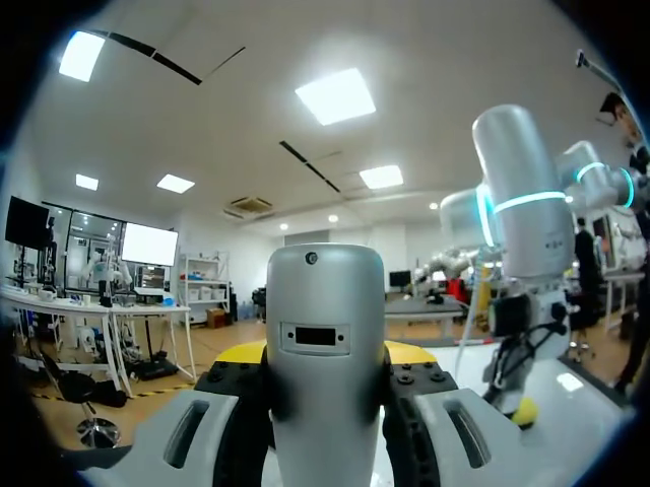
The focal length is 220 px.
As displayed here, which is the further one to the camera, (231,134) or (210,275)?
(210,275)

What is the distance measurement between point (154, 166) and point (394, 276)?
5.02 meters

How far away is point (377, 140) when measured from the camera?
238.2cm

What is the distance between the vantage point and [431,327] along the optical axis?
131.92 inches

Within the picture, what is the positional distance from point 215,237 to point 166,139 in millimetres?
3064

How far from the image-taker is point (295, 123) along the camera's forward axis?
204.6 cm

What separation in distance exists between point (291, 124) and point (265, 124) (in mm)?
296

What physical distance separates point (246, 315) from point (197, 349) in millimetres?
2557

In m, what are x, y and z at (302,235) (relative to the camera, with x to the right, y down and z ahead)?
(-0.763, -0.417, 5.848)

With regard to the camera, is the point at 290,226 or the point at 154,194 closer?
the point at 154,194

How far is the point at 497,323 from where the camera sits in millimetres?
165

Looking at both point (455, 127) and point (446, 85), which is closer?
point (446, 85)

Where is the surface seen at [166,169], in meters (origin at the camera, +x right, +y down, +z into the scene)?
(-2.520, -1.250, 2.420)

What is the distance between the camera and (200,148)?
2.19 metres

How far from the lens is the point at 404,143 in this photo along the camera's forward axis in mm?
2392

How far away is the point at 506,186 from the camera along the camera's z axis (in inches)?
6.08

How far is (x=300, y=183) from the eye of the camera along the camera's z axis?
3454mm
